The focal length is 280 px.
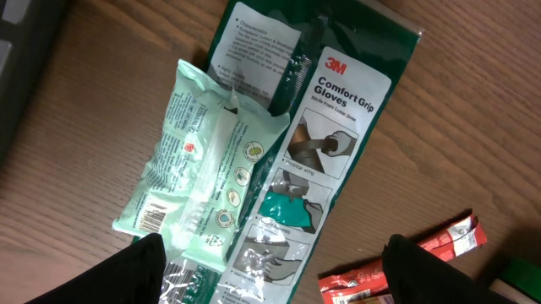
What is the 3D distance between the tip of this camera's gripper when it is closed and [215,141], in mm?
95

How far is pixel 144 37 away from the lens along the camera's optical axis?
195 millimetres

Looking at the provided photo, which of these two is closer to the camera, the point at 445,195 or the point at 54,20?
the point at 54,20

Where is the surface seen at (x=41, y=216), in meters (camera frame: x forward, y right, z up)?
(0.205, -0.174, -0.048)

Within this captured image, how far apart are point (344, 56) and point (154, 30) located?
0.138 m

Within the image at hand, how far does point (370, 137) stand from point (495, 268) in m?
0.183

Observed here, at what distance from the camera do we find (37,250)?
0.208m

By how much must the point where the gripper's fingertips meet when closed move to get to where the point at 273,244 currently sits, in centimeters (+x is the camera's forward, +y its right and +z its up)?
(11.5, 0.1, -3.7)

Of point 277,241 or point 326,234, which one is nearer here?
point 277,241

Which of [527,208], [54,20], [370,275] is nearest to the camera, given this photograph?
[54,20]

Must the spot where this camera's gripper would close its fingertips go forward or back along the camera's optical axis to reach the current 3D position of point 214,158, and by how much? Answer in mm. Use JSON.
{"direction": "forward", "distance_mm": 81}

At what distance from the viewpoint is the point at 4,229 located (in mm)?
203

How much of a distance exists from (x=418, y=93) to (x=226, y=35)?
0.158m

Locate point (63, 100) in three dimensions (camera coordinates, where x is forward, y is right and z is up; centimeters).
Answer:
(19.5, -15.0, 3.7)

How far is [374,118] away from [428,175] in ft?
0.244

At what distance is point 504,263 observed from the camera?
25.8 centimetres

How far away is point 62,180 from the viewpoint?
0.203 m

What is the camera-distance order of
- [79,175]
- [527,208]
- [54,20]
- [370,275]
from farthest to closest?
[527,208] → [370,275] → [79,175] → [54,20]

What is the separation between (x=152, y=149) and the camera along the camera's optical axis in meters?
0.207

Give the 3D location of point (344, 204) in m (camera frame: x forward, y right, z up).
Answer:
(0.231, 0.060, -0.044)

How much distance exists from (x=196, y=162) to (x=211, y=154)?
11mm

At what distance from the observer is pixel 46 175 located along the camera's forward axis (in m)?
0.201

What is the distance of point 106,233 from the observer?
212mm

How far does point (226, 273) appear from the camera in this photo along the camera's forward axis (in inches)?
8.31

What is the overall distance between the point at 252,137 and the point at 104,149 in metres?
0.116

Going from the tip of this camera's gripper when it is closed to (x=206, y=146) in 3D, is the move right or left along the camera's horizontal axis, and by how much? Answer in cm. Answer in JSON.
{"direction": "left", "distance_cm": 4.1}

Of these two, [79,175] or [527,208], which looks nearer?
[79,175]
